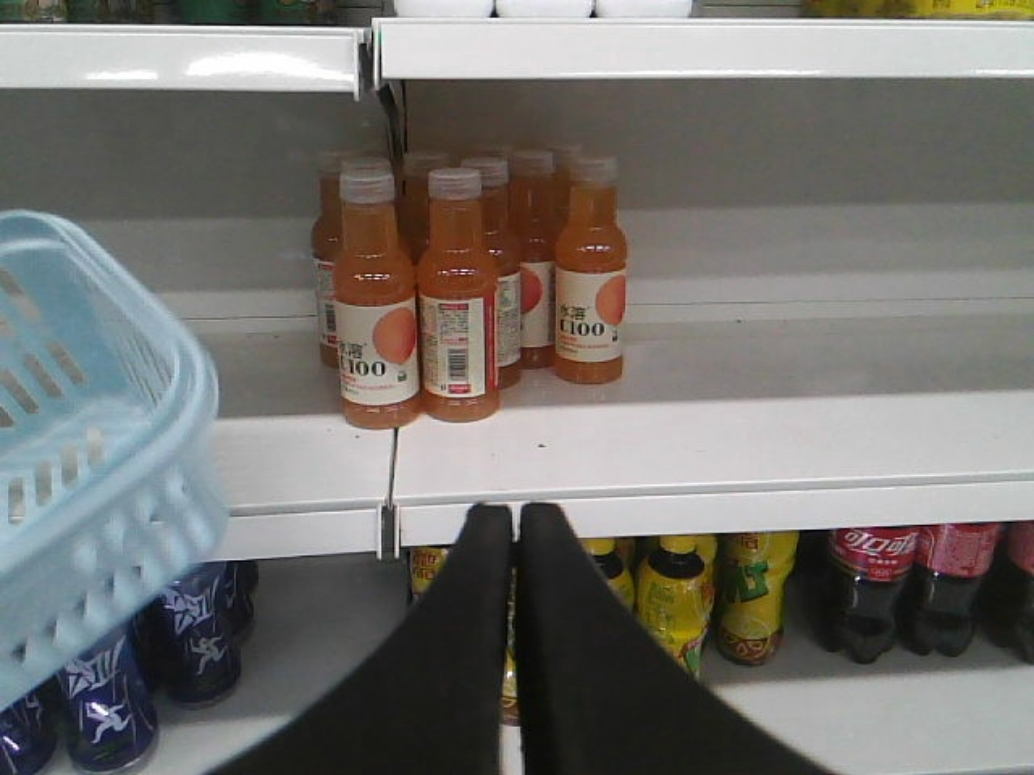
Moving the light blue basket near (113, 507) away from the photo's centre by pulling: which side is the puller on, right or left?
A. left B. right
A

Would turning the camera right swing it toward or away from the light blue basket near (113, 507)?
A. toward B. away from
B

